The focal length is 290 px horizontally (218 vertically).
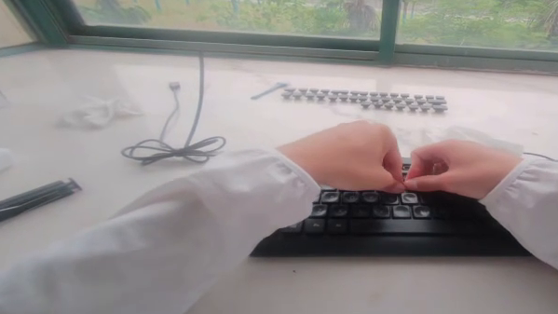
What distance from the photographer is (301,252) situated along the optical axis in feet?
0.85

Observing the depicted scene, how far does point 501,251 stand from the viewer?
209 mm

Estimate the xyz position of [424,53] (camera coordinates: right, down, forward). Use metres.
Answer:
(0.373, -0.362, 0.659)

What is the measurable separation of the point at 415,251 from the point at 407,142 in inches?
8.06

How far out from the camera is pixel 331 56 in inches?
29.75

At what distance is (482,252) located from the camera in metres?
0.21

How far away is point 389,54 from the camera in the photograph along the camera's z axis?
0.67m

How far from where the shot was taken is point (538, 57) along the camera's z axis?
1.844ft

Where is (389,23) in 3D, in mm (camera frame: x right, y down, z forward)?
(243, -411, 587)

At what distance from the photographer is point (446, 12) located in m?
4.55

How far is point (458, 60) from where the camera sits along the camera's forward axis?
64.6cm

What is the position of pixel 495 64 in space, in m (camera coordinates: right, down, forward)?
(0.568, -0.329, 0.612)

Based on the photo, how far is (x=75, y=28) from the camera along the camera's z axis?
1.00m
